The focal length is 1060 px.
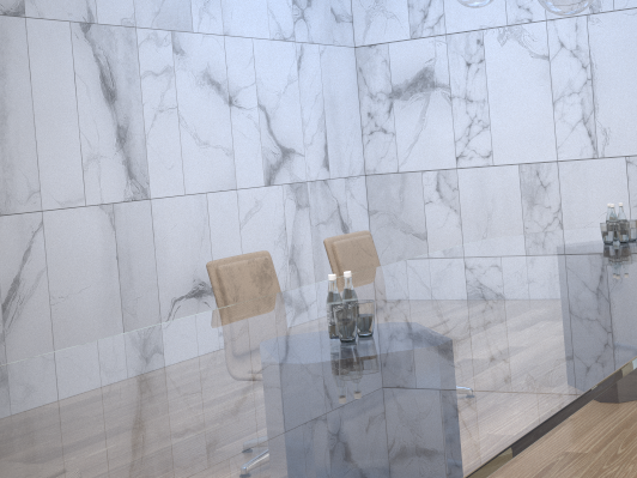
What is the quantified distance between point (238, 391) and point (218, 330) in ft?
3.72

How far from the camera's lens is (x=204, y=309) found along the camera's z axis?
834cm

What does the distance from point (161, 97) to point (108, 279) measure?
1.43 meters

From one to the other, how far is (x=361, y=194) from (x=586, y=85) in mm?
2465

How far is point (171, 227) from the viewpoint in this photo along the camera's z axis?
317 inches

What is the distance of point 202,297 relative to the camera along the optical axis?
27.3 feet

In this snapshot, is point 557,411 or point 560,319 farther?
point 560,319

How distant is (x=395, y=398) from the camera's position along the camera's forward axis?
2.62 metres

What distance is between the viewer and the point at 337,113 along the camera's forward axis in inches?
392

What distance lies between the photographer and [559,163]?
30.2 ft

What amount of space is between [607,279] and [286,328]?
1.41 metres

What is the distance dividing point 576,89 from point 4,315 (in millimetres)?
5052

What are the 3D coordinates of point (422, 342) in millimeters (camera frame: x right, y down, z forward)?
(326, 322, 3346)

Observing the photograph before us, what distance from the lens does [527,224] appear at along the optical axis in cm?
946

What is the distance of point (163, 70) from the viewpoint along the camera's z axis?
26.3ft

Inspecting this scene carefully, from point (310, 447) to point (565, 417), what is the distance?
57 cm

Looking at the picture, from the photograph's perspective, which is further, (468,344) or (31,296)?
(31,296)

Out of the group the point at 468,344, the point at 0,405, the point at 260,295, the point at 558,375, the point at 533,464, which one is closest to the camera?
the point at 558,375

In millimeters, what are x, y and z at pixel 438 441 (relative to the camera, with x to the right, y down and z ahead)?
(248, 413, 2194)

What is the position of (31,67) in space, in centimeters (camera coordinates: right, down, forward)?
(-184, -111, 700)

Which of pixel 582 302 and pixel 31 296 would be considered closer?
pixel 582 302

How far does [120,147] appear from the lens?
763 centimetres

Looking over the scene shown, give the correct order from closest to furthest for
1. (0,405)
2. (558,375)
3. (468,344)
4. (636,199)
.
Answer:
1. (558,375)
2. (0,405)
3. (468,344)
4. (636,199)
